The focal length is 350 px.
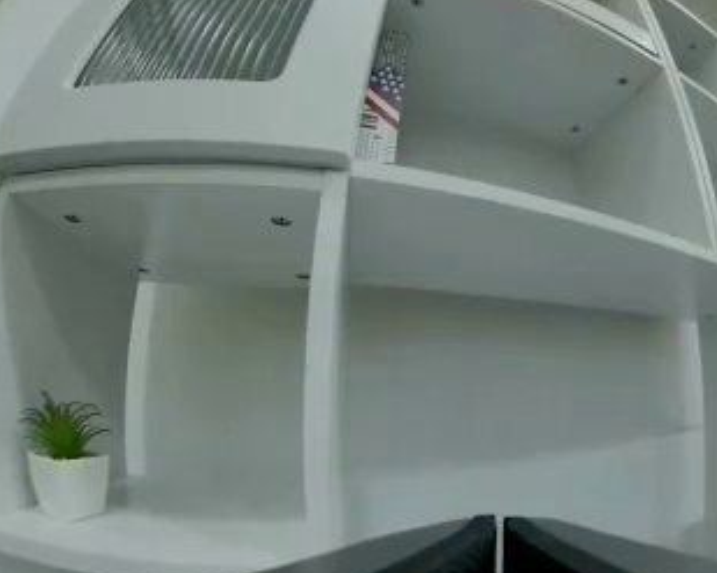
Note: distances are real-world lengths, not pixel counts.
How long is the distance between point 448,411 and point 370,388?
0.121 meters

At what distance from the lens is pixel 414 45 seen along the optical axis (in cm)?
46.0

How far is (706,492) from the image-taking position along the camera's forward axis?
0.375m

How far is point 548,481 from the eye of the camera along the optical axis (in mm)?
444

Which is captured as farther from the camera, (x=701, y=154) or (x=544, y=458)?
(x=544, y=458)

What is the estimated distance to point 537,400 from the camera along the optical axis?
485 mm

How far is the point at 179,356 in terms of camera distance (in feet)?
1.665

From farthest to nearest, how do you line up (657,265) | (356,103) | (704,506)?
(704,506)
(657,265)
(356,103)

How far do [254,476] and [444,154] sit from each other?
553 millimetres

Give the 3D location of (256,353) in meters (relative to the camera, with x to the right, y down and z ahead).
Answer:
(-0.144, 0.089, 0.506)

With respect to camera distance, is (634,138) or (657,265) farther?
(634,138)

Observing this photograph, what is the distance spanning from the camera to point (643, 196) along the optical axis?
381 millimetres

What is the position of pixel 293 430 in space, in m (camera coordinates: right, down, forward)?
(-0.096, 0.191, 0.475)

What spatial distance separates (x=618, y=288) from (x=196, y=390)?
0.599 metres

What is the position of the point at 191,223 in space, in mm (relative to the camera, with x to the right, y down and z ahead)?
(-136, -51, 299)

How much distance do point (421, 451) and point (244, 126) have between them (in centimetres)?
43.9

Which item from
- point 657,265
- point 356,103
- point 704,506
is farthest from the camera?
point 704,506

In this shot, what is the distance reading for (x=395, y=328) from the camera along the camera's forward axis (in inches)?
20.45

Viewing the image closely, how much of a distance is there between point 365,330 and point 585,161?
0.487m

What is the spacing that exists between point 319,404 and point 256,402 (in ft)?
1.056

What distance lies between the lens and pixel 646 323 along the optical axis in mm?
526

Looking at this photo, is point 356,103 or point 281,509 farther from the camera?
point 281,509

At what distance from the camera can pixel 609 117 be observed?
471mm
